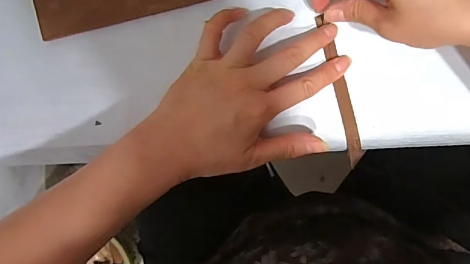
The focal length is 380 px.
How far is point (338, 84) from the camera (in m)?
0.327
